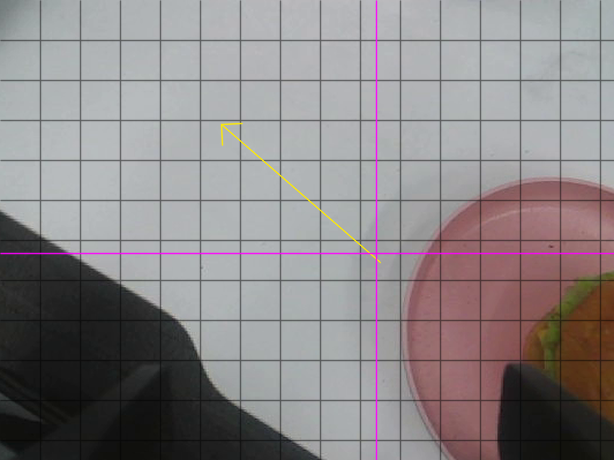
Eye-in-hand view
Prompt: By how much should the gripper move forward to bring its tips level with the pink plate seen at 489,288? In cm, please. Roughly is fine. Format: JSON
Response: {"estimate_cm": 24}

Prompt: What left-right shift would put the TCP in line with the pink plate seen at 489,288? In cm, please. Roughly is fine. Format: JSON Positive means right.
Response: {"right_cm": 10}

